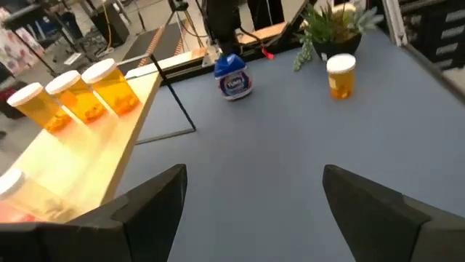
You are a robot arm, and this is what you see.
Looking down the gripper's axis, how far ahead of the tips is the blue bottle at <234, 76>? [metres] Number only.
0.400
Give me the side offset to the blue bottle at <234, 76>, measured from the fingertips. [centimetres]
1.2 to the left
